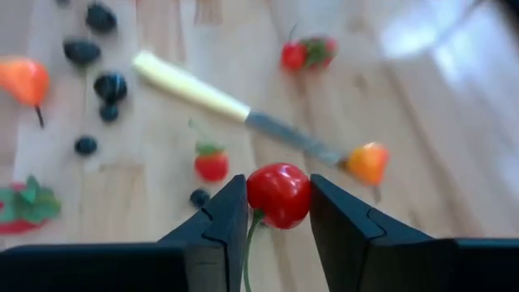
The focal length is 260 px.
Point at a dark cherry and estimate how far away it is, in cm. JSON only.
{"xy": [110, 88], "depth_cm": 20.4}
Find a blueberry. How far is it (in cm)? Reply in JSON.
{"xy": [85, 146], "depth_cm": 19.4}
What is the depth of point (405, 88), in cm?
28.2
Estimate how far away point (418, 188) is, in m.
0.24
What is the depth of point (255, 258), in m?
0.19
